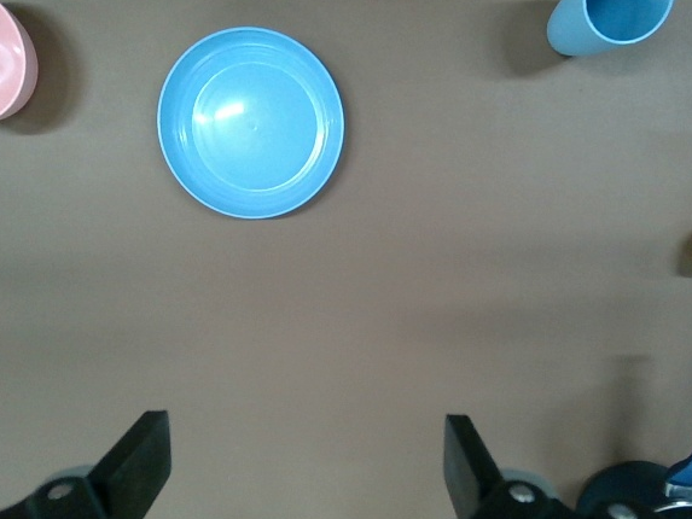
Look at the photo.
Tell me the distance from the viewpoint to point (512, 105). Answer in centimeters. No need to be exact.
51 cm
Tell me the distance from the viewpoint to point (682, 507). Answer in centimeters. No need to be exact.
54 cm
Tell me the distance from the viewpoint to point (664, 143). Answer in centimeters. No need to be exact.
52 cm
